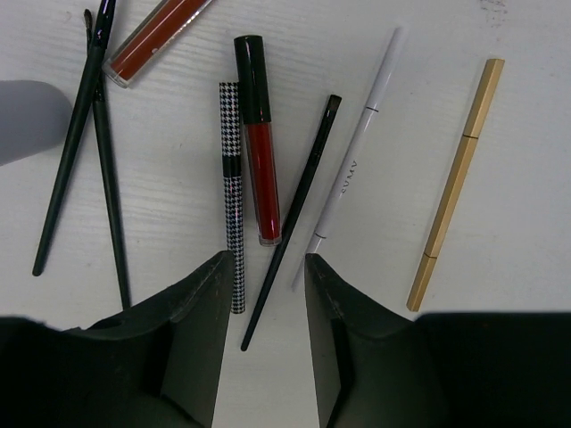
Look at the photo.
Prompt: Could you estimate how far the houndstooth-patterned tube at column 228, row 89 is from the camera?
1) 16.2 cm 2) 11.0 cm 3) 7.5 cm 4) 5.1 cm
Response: 1)

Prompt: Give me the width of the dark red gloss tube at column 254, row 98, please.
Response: 1.2 cm.

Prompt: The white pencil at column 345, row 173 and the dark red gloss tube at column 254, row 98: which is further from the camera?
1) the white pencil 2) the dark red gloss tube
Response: 1)

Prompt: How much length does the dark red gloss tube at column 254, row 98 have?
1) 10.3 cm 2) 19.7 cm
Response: 1)

